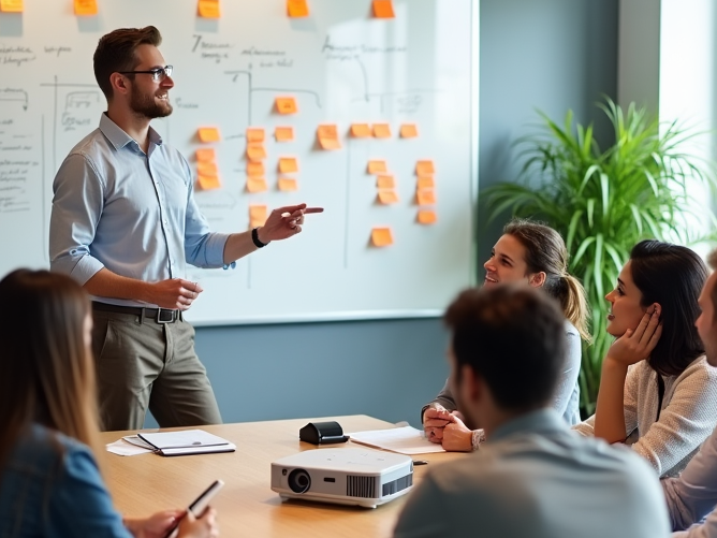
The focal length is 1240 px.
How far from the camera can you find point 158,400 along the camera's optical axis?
388cm

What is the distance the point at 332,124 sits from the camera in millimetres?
5082

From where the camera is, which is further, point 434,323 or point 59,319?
point 434,323

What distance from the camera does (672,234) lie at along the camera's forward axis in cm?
528

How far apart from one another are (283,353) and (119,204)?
1.50 metres

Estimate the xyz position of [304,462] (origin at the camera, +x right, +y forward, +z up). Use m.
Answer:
(-0.11, 2.58, -0.40)

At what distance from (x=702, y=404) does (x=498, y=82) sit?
9.83ft

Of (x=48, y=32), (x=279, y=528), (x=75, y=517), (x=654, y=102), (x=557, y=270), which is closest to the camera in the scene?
(x=75, y=517)

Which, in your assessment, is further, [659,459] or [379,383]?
[379,383]

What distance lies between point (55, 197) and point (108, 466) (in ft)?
3.83

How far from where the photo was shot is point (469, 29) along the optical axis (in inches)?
210

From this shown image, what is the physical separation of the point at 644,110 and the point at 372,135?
1253mm

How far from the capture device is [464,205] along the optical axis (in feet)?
17.6

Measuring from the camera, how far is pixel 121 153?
3.82m

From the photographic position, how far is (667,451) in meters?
2.64

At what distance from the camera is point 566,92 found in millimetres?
5588

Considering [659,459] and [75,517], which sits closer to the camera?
[75,517]

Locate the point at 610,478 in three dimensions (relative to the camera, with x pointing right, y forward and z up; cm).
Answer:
(33, 163, -27)

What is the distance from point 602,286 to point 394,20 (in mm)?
1384

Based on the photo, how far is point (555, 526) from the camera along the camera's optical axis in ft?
5.12

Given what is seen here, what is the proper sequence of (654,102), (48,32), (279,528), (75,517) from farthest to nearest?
1. (654,102)
2. (48,32)
3. (279,528)
4. (75,517)

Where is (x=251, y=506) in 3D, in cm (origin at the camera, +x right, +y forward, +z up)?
(-22, 252, -48)

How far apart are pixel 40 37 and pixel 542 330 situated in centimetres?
340
